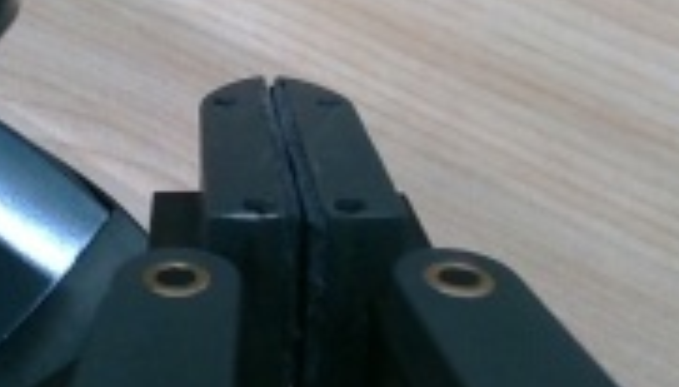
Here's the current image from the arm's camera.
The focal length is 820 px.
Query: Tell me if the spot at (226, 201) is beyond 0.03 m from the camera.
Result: Yes
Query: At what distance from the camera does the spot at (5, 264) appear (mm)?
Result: Roughly 151 mm
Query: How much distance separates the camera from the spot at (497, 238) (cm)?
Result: Roughly 18.0 cm
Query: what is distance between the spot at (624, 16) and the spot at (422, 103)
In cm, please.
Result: Roughly 5.8 cm
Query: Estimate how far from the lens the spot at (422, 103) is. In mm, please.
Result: Roughly 195 mm
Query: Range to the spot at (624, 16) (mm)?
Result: Roughly 212 mm
